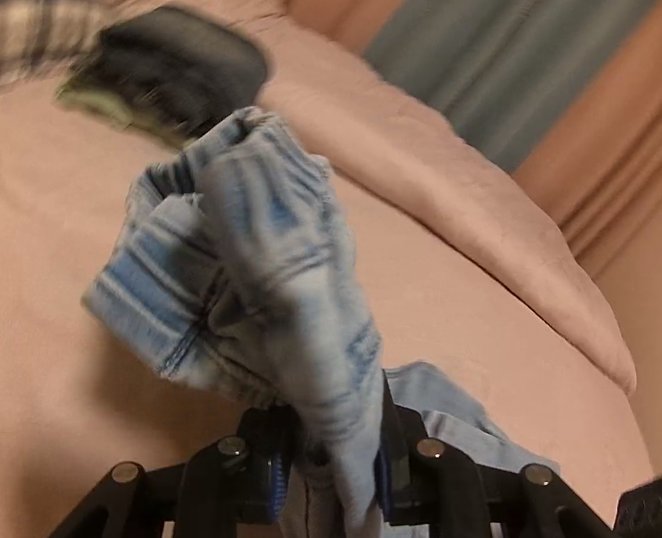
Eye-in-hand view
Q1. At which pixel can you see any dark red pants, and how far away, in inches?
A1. no dark red pants in this image

Q2. How far away from the viewer does the jeans located at (x=274, y=259) sit (inches)? Digits only.
A2. 2.9

